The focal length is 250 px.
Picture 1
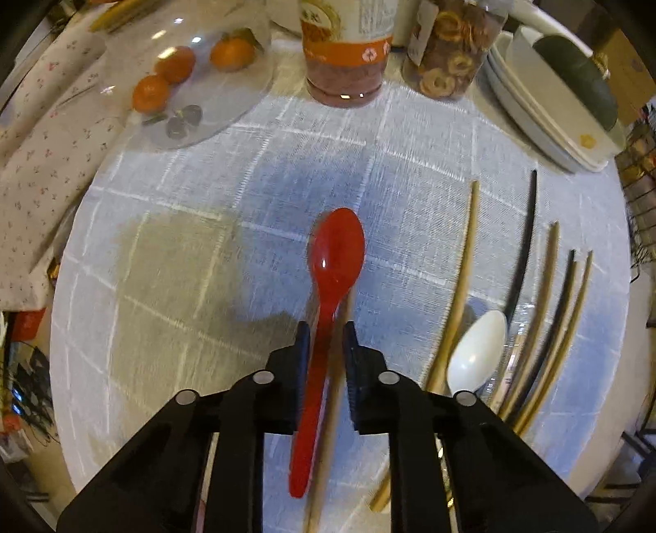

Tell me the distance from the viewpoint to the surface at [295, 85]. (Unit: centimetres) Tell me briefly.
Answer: Maybe 15.9 cm.
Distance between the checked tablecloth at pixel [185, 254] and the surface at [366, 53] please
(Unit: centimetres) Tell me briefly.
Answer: 16.5 cm
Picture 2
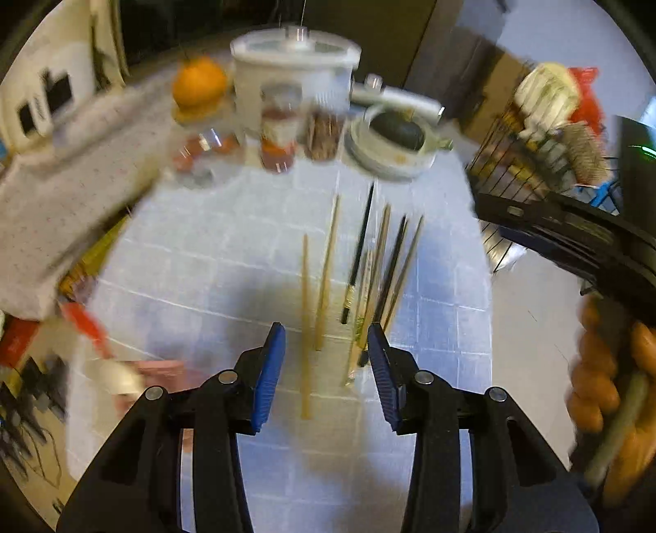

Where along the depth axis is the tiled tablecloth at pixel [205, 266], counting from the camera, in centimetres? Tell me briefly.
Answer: Maybe 30.6 cm.
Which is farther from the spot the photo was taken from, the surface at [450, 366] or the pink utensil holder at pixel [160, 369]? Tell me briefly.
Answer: The surface at [450, 366].
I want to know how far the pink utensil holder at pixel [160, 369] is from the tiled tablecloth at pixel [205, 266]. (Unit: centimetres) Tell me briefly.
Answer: I get 17.3 cm.
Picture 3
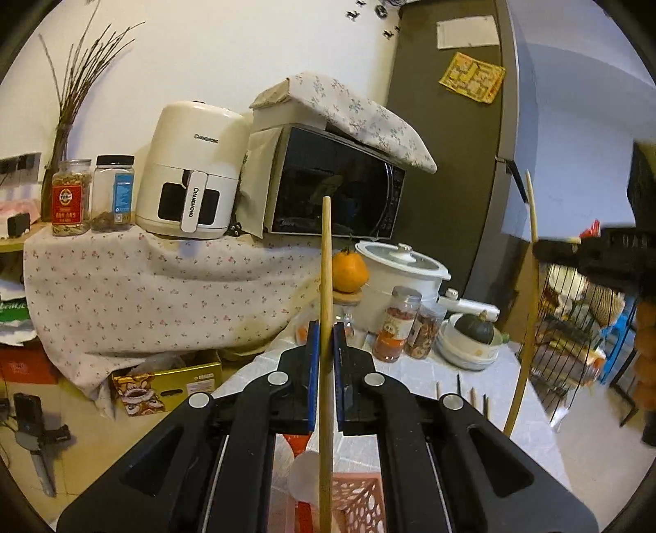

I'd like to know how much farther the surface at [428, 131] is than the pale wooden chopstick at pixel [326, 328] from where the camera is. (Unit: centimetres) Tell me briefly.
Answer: That's about 73.8 cm.
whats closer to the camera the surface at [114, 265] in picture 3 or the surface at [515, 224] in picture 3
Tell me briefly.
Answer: Going with the surface at [114, 265] in picture 3.
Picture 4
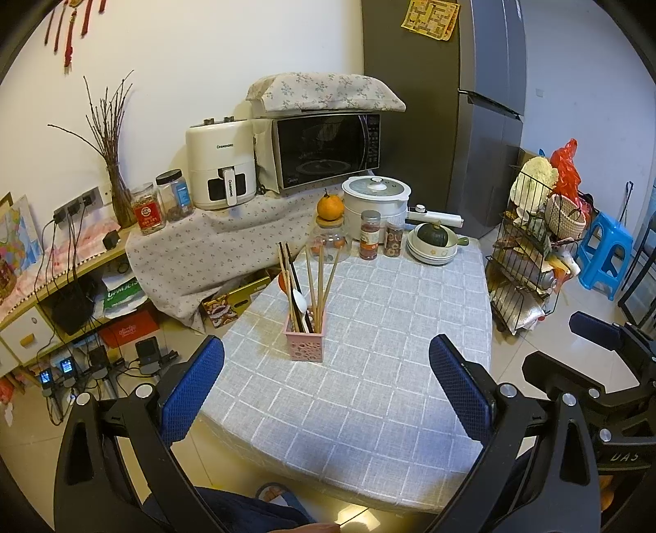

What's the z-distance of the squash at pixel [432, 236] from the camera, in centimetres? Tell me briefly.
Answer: About 72.4 cm.
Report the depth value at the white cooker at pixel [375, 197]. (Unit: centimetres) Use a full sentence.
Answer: The camera is 74.1 cm from the white cooker at pixel [375, 197].
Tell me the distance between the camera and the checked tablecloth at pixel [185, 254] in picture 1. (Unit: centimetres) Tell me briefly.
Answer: I'd estimate 14.1 cm.
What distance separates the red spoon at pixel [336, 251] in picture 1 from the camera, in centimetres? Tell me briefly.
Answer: Around 12.9 cm.
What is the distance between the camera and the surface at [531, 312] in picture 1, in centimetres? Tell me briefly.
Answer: Close to 13.4 cm.
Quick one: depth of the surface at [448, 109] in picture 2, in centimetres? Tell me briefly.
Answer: It's roughly 94.5 cm from the lens.
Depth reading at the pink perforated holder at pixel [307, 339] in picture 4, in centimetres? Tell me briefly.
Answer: Depth: 46.3 cm.
